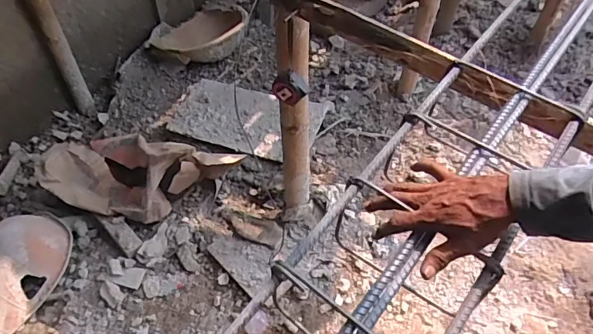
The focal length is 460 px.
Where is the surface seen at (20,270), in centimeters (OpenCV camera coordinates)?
(-88.3, 33.2, 145.9)

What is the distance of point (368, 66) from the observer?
188.3 centimetres

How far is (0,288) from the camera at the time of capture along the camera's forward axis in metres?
1.468

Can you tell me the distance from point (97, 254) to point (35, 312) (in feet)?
0.815

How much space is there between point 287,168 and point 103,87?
1.377 meters

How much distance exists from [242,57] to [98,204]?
0.966 m

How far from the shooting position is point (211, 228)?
5.199ft

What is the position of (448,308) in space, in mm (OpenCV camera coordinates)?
(462, 427, 1382)

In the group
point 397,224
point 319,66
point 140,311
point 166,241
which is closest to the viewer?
point 397,224

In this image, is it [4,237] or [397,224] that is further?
[4,237]

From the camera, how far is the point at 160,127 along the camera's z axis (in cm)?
188.5

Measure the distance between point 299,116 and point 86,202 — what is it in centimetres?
89.9

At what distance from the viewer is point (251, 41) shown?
2256 mm

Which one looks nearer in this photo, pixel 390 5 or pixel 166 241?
pixel 166 241

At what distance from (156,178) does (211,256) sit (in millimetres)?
322

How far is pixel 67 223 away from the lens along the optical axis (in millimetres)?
1670

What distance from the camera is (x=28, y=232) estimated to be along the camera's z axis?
5.053ft

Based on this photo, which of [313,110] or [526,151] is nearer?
[526,151]

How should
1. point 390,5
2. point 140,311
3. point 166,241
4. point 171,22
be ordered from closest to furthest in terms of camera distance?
point 140,311 < point 166,241 < point 390,5 < point 171,22

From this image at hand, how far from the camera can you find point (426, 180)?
1.553 metres

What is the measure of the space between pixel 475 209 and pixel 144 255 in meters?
1.260

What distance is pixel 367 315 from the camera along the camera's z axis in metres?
0.494

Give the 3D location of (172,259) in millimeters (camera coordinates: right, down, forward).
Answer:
(-415, 309, 1528)
